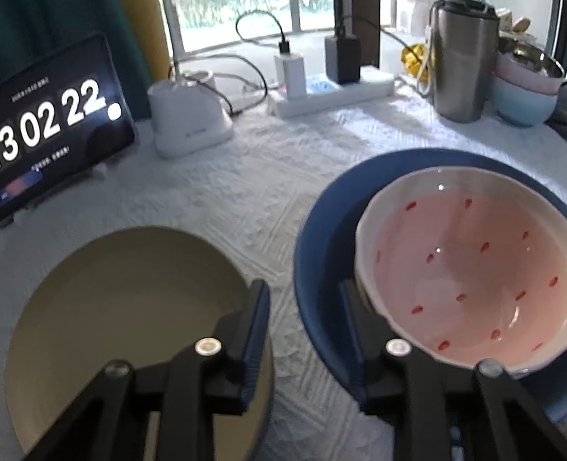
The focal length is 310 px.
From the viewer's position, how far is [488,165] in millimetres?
154

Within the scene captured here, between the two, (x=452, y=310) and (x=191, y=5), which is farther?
(x=191, y=5)

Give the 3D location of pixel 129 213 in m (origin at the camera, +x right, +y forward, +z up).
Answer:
(-0.154, 0.279, 0.015)

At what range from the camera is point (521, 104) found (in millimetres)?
284

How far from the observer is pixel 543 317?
0.106m

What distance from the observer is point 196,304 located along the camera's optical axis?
0.622ft

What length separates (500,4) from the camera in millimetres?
1456

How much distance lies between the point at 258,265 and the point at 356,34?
0.478 meters

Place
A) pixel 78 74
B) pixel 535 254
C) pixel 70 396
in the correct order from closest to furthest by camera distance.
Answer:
pixel 535 254 → pixel 70 396 → pixel 78 74

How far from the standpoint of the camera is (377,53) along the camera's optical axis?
50.5cm

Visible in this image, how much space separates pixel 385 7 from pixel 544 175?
212.1 cm

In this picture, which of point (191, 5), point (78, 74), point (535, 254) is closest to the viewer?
point (535, 254)

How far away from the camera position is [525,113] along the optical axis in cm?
29.1

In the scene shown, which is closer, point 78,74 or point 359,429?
point 359,429

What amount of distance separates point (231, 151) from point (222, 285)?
0.653 ft

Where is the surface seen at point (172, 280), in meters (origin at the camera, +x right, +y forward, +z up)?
(-0.076, 0.199, -0.034)

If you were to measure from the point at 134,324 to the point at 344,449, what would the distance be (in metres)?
0.155

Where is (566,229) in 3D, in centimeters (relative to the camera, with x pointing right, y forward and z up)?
(14.8, 11.0, -0.3)

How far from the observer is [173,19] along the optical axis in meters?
1.411

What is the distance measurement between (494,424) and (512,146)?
0.372m

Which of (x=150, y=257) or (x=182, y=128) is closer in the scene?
(x=150, y=257)

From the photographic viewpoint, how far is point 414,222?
0.517 feet

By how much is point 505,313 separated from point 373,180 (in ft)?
0.347
